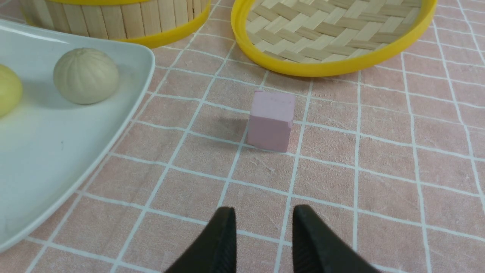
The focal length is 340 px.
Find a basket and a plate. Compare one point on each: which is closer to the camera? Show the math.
Basket: at (150, 23), depth ≈ 36.5 cm
Plate: at (59, 135), depth ≈ 27.7 cm
Compare the depths: 27.7 < 36.5
Closer: plate
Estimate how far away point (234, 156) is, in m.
0.277
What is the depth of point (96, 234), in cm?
22.2
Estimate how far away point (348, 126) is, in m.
0.309
